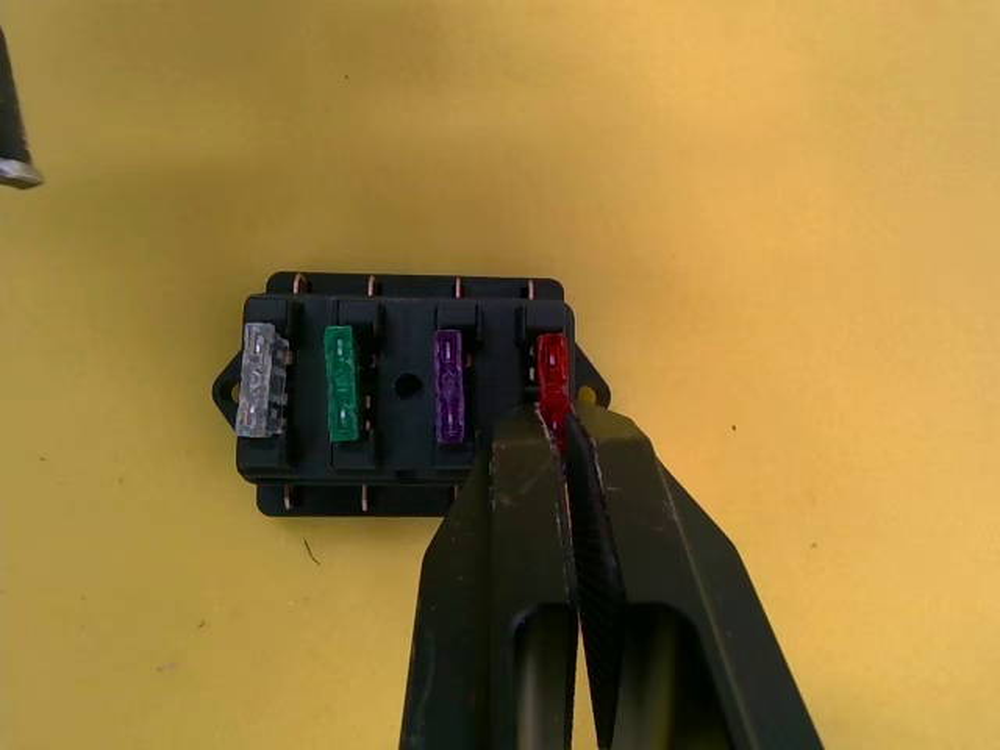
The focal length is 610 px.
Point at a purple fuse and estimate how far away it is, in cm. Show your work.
Pixel: (446, 339)
Edge pixels: (448, 330), (451, 442)
Size in pixels = √((451 − 448)² + (442 − 330)²) = 112 px
Actual size ≈ 2.2 cm
Depth = focal length × actual size ÷ size in pixels = 610 × 2.2 ÷ 112 = 12.0 cm
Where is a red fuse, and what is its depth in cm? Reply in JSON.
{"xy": [553, 350], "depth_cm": 11.6}
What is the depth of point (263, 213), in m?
0.14
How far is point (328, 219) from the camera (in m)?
0.14
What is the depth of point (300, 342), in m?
0.12
